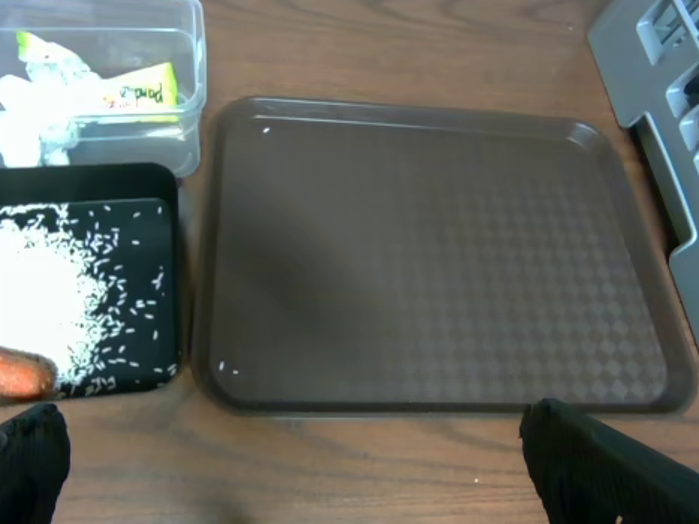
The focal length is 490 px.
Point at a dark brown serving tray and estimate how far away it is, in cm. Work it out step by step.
Location: (433, 277)
Opposite edges: (202, 256), (654, 256)
Apparent span = 654 - 202 = 452 px
True span ≈ 41.6 cm
Depth = focal length · true span / apparent span = 490 · 41.6 / 452 = 45.1 cm
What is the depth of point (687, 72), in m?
0.442
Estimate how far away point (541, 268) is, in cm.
43.5
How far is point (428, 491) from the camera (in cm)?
35.0
